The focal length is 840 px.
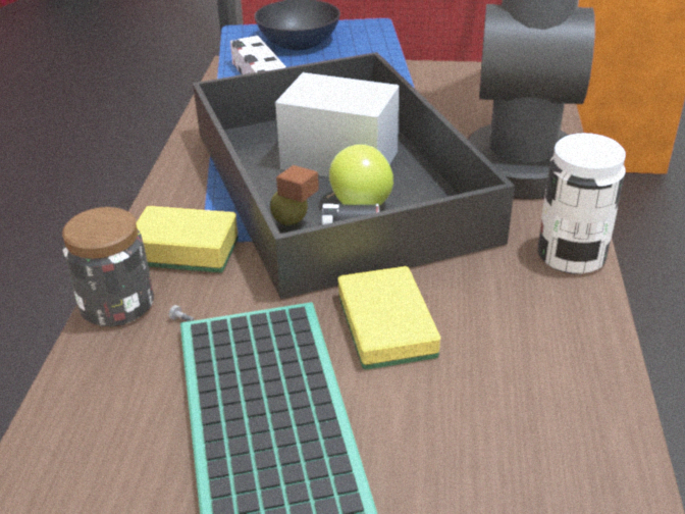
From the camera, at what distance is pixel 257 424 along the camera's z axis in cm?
69.9

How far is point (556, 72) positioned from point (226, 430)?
523mm

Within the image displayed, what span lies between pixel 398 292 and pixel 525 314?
129 millimetres

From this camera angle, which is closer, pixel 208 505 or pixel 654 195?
pixel 208 505

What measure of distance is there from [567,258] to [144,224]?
448 millimetres

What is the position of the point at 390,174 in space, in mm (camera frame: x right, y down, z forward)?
(54, -92, 946)

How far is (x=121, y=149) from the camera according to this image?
9.182 ft

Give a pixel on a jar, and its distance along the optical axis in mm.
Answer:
(108, 266), 780 mm

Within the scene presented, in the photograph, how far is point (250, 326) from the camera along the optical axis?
803mm

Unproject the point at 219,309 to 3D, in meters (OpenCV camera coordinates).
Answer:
(-0.124, 0.053, 0.846)

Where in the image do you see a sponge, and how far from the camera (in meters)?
(188, 238), 0.883 meters

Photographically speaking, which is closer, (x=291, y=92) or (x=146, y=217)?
(x=146, y=217)

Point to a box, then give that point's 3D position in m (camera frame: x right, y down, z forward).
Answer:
(334, 120), at (-0.009, -0.160, 0.986)

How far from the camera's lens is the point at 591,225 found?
83.8cm

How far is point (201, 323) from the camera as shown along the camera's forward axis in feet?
2.635

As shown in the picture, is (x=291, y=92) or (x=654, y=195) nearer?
(x=291, y=92)

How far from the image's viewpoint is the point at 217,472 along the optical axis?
2.163ft

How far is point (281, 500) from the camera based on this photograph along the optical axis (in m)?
0.637

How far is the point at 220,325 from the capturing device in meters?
0.800

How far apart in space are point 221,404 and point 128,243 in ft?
0.594
